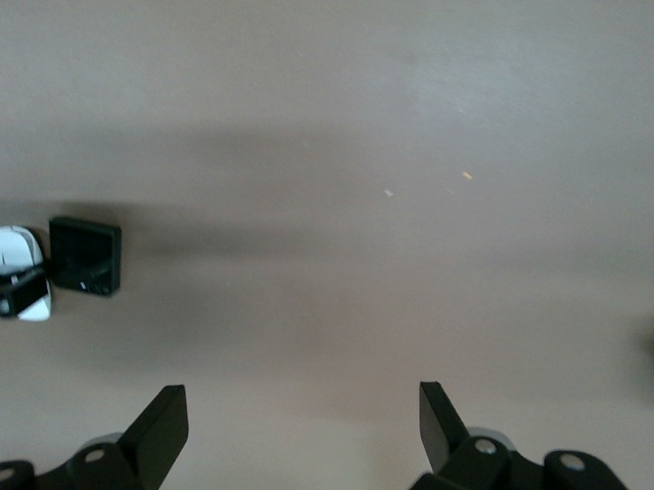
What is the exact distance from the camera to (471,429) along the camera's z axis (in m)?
0.499

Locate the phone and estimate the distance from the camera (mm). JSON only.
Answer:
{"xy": [86, 256], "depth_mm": 433}

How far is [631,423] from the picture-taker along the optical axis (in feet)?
1.586

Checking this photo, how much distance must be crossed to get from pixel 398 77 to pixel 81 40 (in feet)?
0.994

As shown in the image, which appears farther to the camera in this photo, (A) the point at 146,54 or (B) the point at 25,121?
(B) the point at 25,121

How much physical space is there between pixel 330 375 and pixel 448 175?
10.71 inches

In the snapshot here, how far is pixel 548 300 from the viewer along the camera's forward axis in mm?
436

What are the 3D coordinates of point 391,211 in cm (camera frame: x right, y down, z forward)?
(6.5, -3.6, 41.2)

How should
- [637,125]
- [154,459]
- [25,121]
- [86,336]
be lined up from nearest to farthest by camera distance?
[154,459] < [637,125] < [25,121] < [86,336]

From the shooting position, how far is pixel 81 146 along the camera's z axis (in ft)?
1.334

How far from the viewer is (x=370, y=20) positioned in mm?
355

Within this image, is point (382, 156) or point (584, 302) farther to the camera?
point (584, 302)

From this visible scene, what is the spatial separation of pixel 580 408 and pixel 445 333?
20.3cm

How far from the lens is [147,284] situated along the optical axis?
0.456 metres

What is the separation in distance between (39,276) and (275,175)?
28.5cm

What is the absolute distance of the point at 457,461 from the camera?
99 mm

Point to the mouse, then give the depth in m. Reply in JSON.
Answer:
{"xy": [18, 245], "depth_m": 0.426}

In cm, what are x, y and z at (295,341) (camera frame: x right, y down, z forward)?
(-4.0, 11.3, 47.0)

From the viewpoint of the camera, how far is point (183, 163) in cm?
40.7
